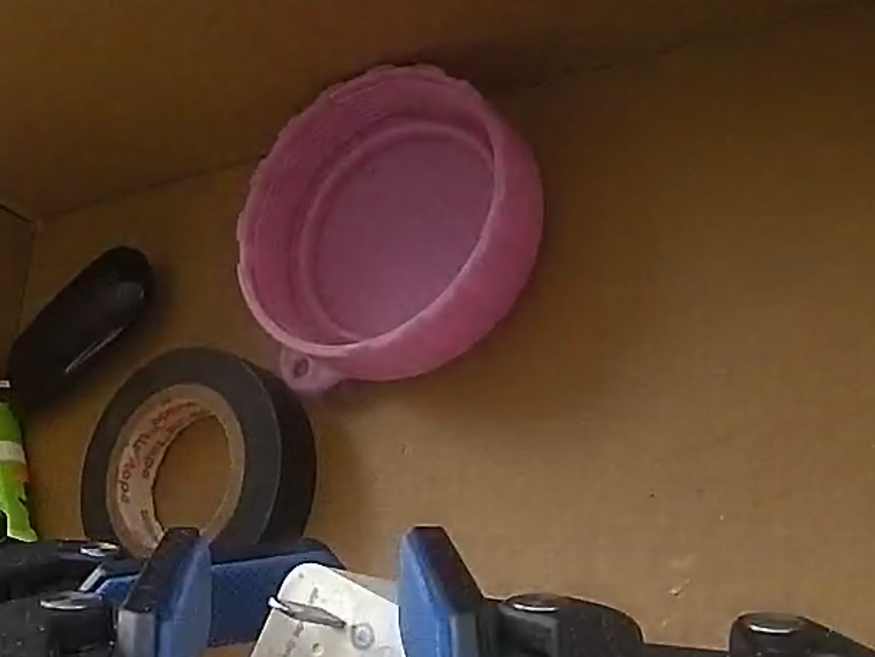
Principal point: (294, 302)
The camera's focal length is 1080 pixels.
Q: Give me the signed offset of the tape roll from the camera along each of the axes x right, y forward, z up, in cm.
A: (-3.0, 26.0, -2.2)
